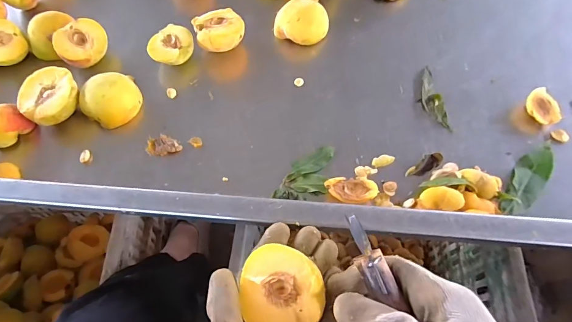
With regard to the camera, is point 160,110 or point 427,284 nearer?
point 427,284

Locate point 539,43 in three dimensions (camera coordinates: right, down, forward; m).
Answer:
(0.310, -0.146, 0.477)

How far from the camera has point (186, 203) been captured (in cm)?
30.7

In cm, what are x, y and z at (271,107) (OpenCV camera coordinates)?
(-2.0, -6.4, 42.4)

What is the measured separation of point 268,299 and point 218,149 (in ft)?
0.612

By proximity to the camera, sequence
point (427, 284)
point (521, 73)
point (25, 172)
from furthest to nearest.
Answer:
point (521, 73), point (25, 172), point (427, 284)

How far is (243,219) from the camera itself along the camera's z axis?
11.94 inches

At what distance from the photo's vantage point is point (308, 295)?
0.849 feet

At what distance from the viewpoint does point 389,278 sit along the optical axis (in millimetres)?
251

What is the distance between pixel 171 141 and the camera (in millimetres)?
389

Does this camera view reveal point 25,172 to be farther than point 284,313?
Yes

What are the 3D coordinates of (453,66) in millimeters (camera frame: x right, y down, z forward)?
(198, -114, 450)

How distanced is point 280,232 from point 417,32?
0.338 m

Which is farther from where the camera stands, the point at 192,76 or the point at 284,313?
the point at 192,76

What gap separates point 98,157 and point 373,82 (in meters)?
0.335

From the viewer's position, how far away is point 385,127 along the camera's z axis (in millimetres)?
410

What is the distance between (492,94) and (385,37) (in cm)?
14.2

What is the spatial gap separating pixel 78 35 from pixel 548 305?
908 millimetres

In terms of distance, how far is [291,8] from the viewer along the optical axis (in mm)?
451

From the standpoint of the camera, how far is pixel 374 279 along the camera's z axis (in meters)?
0.248

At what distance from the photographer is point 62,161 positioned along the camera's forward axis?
389 millimetres

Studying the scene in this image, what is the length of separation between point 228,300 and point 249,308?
0.66 inches

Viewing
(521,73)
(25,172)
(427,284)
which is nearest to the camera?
(427,284)
